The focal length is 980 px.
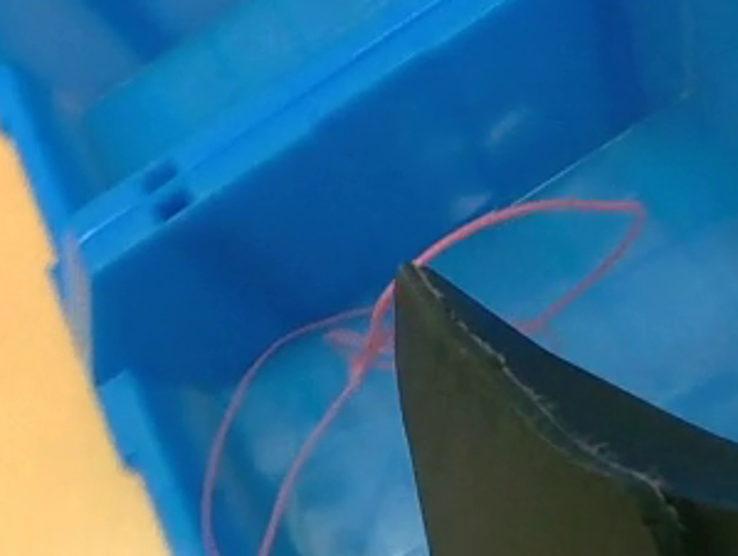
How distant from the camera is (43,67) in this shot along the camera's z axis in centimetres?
39.5

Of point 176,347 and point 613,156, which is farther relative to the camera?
point 613,156

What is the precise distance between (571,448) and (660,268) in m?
0.263

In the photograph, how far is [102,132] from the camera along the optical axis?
42.3 centimetres

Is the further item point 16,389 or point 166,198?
point 16,389

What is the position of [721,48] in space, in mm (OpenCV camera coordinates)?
(101, -67, 292)

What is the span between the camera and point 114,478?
0.371 meters

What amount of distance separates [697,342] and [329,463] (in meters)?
0.125

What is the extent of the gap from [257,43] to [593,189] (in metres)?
0.155

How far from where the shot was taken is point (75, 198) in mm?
365

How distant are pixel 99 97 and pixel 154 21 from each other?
0.149ft

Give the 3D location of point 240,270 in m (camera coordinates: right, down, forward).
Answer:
(-0.040, -0.002, 0.305)

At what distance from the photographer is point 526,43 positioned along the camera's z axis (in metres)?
0.283

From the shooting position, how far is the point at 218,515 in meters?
0.311

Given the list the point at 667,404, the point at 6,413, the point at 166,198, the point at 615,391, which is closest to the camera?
the point at 615,391

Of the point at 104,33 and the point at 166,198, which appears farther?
the point at 104,33

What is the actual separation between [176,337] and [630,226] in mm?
156

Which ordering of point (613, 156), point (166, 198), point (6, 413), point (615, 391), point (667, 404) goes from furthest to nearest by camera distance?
point (6, 413)
point (613, 156)
point (667, 404)
point (166, 198)
point (615, 391)

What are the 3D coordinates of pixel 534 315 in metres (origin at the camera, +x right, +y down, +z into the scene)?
(0.054, 0.012, 0.343)

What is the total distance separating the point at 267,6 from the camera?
41.8 cm

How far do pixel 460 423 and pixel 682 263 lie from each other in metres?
0.237

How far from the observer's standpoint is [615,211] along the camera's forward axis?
347mm

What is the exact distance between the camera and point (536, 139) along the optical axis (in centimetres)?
33.0
